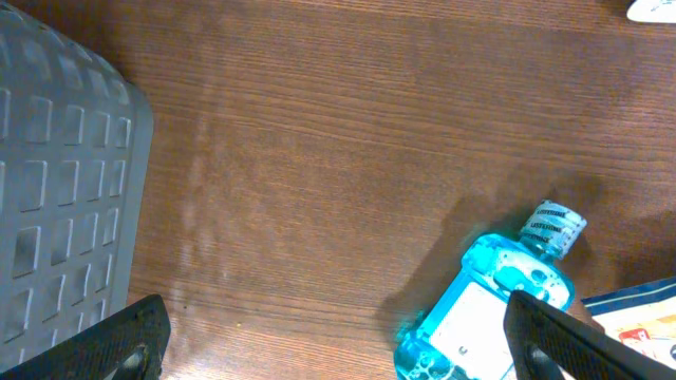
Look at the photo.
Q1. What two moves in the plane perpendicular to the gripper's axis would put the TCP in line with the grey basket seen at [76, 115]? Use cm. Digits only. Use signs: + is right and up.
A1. -16.4, 2.1

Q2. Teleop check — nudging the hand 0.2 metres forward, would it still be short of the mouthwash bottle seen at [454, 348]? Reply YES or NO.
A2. NO.

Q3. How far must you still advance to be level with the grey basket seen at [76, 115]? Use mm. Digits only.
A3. 141

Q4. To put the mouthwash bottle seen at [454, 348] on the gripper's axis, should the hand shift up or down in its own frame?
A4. down

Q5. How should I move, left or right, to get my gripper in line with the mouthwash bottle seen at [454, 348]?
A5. right

